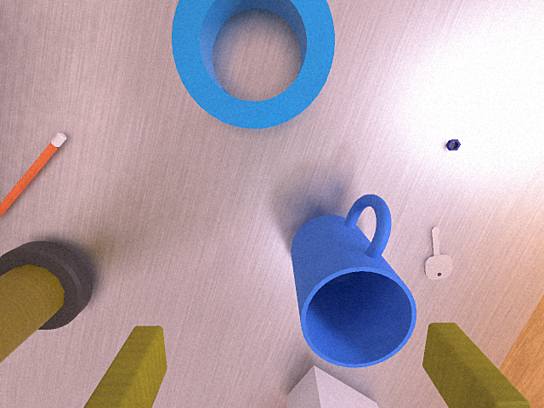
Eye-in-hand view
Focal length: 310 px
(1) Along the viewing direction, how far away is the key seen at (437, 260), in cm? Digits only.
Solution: 31.2
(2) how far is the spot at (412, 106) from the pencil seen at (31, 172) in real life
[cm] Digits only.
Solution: 34.9
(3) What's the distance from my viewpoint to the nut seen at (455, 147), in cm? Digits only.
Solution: 28.4
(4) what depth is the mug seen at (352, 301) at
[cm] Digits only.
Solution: 28.0
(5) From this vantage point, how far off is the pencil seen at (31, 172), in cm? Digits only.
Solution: 28.5
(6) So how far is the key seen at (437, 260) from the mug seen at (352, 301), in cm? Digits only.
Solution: 10.3
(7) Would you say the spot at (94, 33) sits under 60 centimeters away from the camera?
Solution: Yes
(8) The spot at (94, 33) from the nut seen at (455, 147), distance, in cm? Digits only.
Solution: 33.0
